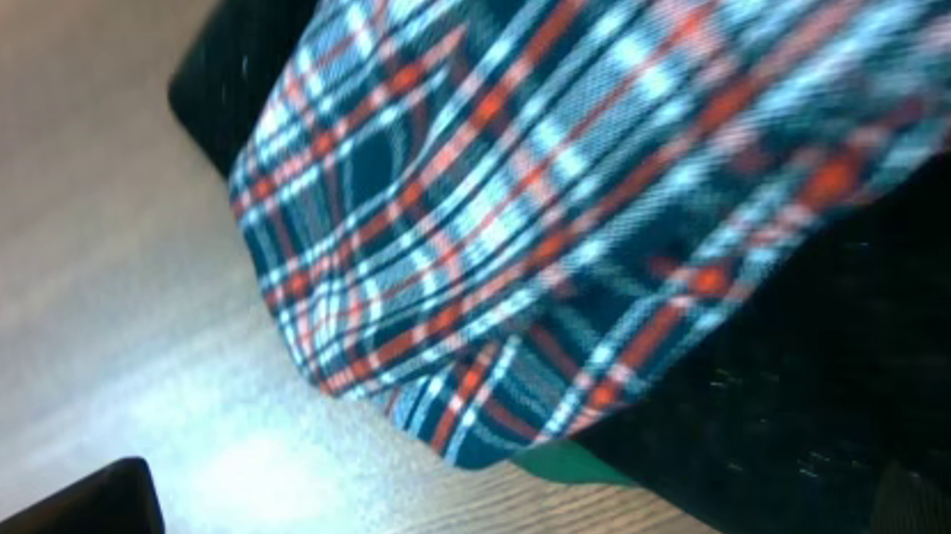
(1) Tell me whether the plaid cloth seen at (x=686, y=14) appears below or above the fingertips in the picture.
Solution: above
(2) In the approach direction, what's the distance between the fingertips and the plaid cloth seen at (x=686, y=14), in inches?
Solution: 2.7
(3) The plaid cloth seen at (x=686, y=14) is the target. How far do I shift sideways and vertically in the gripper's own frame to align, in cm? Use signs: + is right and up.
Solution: [2.8, 5.0]
